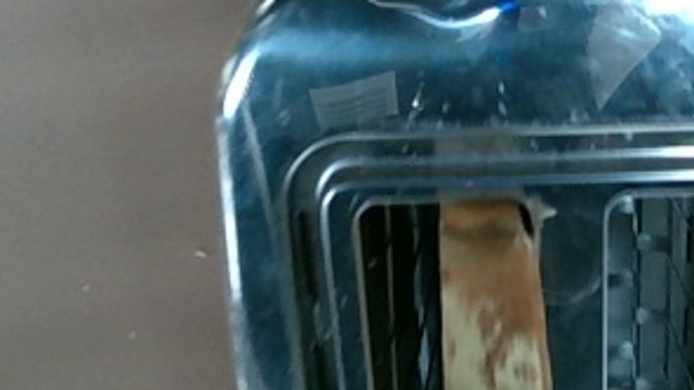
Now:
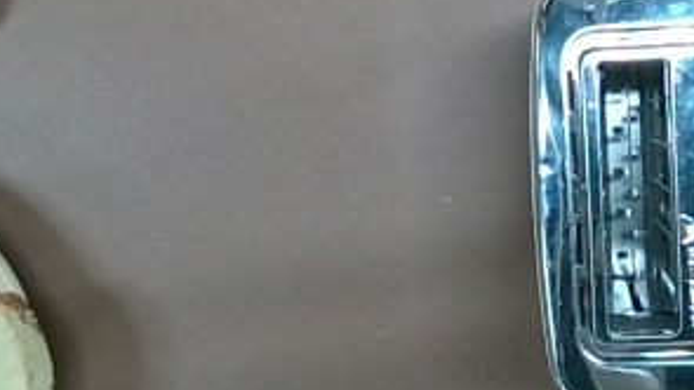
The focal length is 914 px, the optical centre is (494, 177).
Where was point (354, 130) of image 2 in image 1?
[31, 143]
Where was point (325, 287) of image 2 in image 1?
[16, 384]
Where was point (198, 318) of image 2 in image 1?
out of view
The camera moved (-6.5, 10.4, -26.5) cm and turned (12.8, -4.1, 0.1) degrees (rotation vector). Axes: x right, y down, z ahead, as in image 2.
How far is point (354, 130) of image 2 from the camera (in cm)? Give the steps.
Same point in image 1: (31, 143)
Lens distortion: small
With the camera's turn undone = (31, 143) rotated by (-12.8, 4.1, -0.1) degrees = (104, 348)
Parallax in x = 104 - 354 = -250 px
Pixels from centre = 104 - 494 = -390 px
Depth = (focal length * move right - pixels from centre * move ahead) / parallax = (914 * (-6.5) - (-390) * (-26.5)) / (-250) = (-5941 - 10335) / (-250) = -16276 / (-250) = 65.1 cm
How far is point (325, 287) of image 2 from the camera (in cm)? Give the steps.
Same point in image 1: (16, 384)
Lens distortion: small
With the camera's turn undone = (16, 384) rotated by (-12.8, 4.1, -0.1) degrees = (63, 603)
Parallax in y = 603 - 287 = 316 px
Pixels from centre = 603 - 177 = 426 px
Depth = (focal length * move down - pixels from centre * move ahead) / parallax = (914 * 10.4 - 426 * (-26.5)) / 316 = (9505.6 - (-11289)) / 316 = 20794.6 / 316 = 65.8 cm
